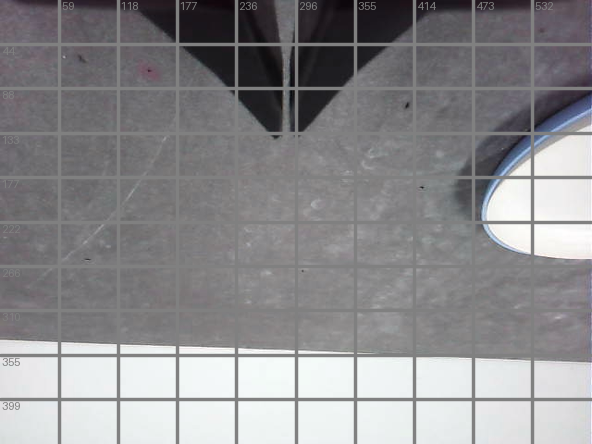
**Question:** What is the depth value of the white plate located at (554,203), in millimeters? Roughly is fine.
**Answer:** 343 mm

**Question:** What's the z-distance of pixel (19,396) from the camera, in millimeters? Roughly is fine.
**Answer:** 611 mm

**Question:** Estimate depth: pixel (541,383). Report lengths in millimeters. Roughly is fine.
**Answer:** 719 mm

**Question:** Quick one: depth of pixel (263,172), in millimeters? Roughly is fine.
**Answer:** 321 mm

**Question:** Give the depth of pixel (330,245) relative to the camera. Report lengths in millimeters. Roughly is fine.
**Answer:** 414 mm

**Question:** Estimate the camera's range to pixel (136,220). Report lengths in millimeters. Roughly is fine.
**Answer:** 378 mm

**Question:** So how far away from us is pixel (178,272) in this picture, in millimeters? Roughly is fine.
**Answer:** 464 mm

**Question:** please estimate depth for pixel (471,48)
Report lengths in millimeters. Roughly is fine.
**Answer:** 232 mm

